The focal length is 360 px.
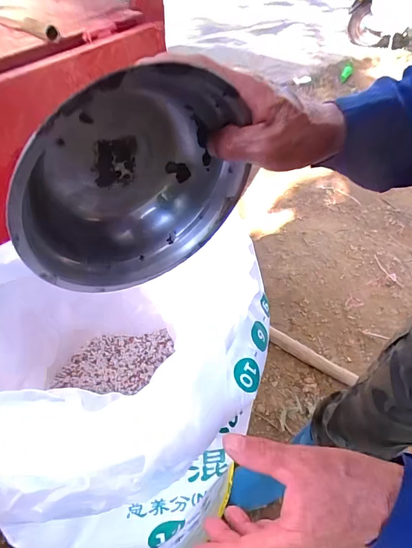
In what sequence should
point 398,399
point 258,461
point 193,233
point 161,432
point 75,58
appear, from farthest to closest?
point 75,58 → point 398,399 → point 193,233 → point 161,432 → point 258,461

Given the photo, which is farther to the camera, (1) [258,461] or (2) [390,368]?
(2) [390,368]

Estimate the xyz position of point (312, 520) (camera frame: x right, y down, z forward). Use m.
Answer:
(0.069, 0.159, 0.230)

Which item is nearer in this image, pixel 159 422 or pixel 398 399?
pixel 159 422

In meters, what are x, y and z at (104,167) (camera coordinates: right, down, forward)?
(-0.081, -0.085, 0.288)

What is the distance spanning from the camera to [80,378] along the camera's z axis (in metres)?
0.706

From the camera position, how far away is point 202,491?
399mm

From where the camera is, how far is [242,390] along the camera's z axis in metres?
0.349

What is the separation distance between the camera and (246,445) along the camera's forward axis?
0.845 feet

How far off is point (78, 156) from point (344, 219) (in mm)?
1612

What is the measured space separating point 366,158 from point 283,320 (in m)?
0.962

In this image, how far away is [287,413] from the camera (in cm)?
100.3

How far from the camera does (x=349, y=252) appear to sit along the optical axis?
1.550m

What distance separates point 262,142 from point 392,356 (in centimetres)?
39.7

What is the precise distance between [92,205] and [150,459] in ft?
0.714

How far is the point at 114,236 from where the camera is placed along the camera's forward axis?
0.313m

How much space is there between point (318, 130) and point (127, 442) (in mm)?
290

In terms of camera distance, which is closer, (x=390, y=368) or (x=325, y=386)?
(x=390, y=368)

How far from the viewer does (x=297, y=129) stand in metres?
0.255

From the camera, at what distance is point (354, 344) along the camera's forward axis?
121.0 centimetres

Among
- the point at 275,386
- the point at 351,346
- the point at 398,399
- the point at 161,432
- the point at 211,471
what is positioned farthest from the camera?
the point at 351,346

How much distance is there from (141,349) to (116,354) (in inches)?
2.07

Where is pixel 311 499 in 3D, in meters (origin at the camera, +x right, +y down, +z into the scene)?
(0.069, 0.149, 0.235)
